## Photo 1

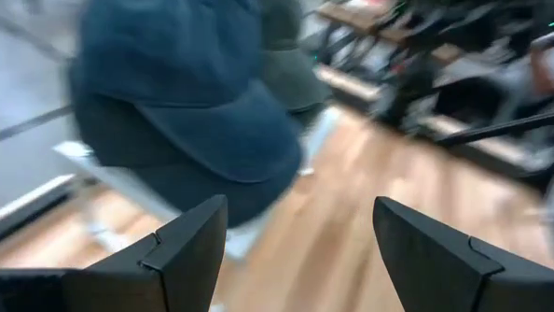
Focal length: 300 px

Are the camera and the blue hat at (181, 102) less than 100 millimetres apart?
no
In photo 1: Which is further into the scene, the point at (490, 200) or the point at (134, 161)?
the point at (490, 200)
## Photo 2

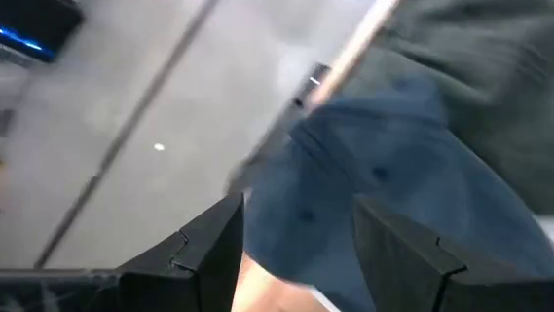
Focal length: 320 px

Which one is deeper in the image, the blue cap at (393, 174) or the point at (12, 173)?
the point at (12, 173)
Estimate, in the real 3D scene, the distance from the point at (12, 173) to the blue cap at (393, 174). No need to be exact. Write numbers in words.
two thousand nine hundred twenty-seven millimetres
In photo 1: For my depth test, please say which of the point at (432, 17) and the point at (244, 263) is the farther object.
the point at (432, 17)
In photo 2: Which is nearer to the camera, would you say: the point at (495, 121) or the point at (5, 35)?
the point at (495, 121)
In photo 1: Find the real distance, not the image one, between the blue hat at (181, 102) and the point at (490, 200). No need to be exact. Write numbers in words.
six hundred fifty-five millimetres
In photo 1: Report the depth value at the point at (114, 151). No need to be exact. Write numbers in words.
two hundred sixty-four millimetres
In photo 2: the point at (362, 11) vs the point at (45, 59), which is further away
the point at (45, 59)
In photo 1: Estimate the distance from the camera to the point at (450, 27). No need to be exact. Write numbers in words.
four hundred forty-nine millimetres
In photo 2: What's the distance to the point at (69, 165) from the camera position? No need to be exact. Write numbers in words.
two thousand thirty-four millimetres
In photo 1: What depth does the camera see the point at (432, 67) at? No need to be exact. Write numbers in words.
six hundred eighty-eight millimetres
